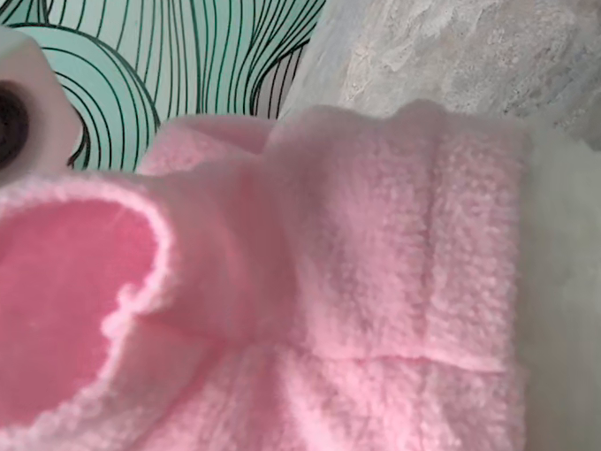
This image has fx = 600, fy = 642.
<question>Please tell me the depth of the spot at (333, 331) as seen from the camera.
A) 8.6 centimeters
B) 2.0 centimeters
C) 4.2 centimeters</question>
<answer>A</answer>
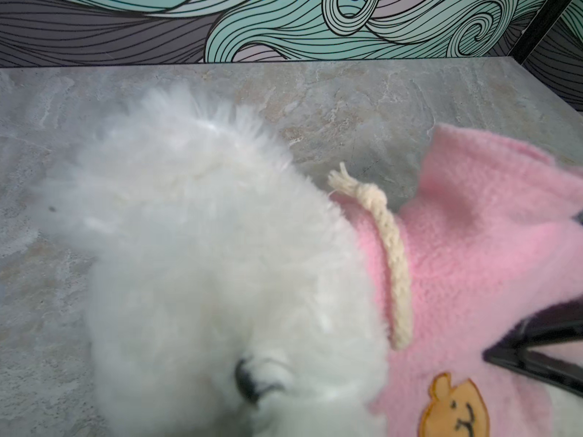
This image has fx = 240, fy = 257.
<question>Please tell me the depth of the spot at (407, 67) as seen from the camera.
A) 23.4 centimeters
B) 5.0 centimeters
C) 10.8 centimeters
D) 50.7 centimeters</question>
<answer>D</answer>
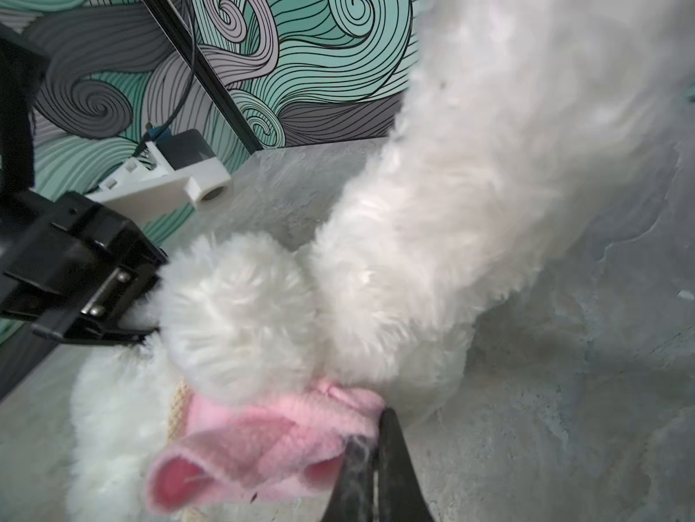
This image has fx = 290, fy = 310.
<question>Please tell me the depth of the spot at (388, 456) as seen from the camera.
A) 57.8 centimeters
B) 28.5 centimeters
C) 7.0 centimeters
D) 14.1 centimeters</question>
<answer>C</answer>
